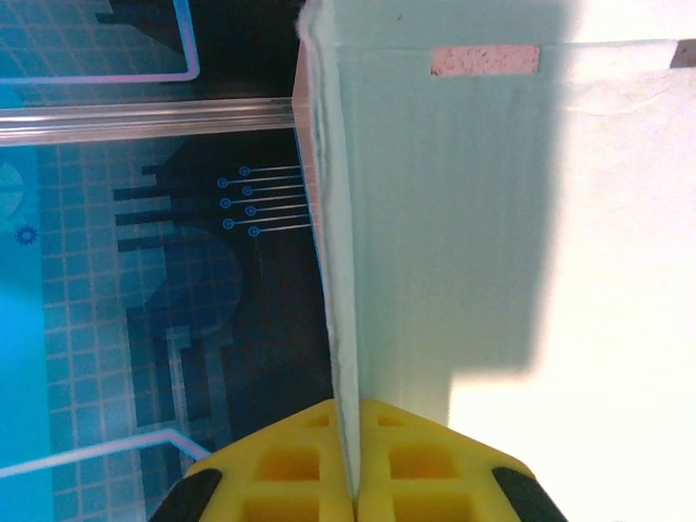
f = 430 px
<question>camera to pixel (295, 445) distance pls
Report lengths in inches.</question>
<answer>2.8 in</answer>
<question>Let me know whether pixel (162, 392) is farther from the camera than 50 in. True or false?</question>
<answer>False</answer>
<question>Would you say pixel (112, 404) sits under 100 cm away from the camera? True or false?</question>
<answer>True</answer>
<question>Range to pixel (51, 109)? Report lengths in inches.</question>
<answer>25.8 in</answer>
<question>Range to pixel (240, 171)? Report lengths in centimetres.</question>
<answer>73.2 cm</answer>
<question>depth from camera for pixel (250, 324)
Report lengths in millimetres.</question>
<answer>673 mm</answer>
